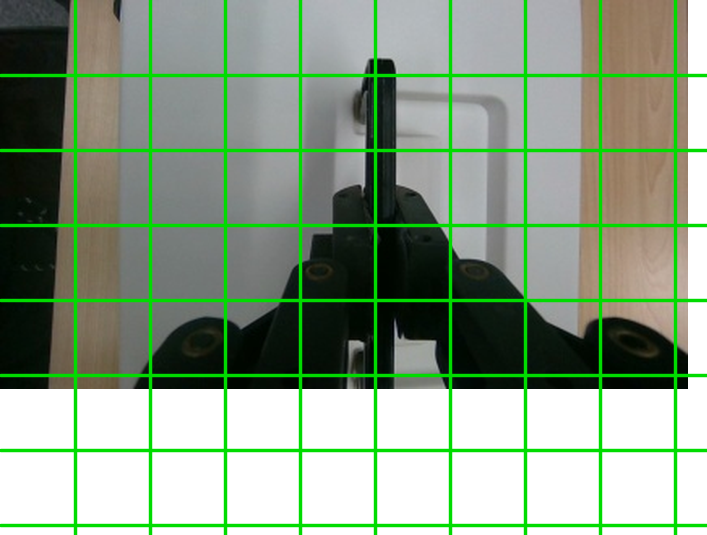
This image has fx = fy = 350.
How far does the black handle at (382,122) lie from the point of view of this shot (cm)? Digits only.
8.9
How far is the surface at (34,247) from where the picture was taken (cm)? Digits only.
32.2
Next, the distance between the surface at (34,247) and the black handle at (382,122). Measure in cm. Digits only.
38.0
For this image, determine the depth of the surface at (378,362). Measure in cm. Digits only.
8.9
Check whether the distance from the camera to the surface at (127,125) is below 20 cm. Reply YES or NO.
YES
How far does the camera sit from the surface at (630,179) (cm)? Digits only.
35.1
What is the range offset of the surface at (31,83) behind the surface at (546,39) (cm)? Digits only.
14.5
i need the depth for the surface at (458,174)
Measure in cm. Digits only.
17.8
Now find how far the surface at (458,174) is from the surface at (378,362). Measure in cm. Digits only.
11.5
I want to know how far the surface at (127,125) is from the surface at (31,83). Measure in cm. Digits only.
26.9
